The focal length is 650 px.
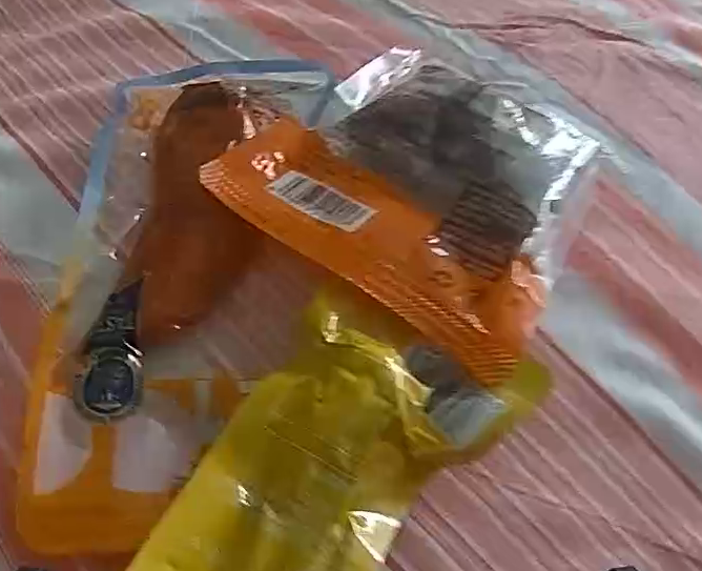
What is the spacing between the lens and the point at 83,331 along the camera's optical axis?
17.5 cm

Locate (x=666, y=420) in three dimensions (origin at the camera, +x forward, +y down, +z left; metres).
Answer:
(0.182, 0.039, -0.099)

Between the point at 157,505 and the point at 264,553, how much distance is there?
3.3 centimetres

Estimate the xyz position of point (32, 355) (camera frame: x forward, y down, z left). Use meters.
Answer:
(0.179, 0.019, 0.096)

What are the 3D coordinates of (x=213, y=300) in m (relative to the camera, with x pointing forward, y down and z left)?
(0.180, 0.004, 0.039)

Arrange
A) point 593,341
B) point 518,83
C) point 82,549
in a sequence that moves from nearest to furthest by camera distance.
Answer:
point 82,549 < point 593,341 < point 518,83

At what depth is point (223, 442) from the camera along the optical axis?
152 millimetres

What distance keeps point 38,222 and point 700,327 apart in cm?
23.2

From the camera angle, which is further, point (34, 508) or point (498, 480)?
point (498, 480)

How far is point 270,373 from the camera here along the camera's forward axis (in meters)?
0.176

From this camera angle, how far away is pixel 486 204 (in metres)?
0.196

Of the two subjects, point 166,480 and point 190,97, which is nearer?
point 166,480

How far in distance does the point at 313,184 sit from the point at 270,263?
2.9 centimetres

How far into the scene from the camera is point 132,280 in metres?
0.182

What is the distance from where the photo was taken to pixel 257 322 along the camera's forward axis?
0.182m

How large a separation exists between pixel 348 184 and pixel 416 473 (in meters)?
0.090

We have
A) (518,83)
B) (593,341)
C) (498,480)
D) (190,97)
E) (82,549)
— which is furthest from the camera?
(518,83)

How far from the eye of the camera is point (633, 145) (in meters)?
0.251

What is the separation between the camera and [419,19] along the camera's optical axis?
0.940 feet

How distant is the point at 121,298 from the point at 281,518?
0.265 feet

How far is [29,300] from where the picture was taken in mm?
190

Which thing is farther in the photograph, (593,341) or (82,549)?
(593,341)

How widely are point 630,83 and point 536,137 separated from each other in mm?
103
